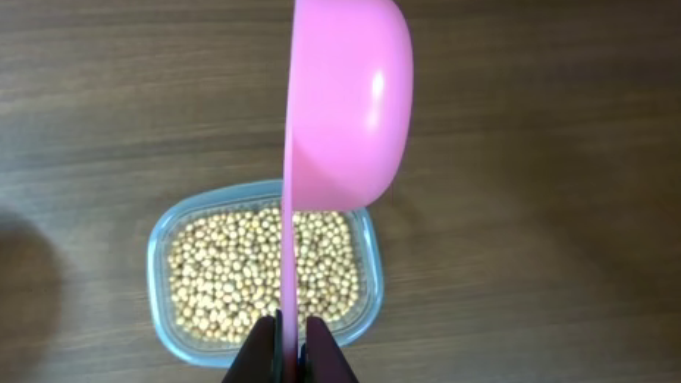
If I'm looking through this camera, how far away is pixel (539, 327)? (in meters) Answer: The camera is 0.426 meters from pixel (539, 327).
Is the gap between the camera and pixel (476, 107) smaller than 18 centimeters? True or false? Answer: false
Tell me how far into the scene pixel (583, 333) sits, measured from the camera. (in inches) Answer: That's 17.0 inches.
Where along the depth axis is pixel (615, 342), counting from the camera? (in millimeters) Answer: Around 433 millimeters.
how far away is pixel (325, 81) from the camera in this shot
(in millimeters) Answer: Its depth is about 109 millimeters.
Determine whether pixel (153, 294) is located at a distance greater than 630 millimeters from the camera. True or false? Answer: false
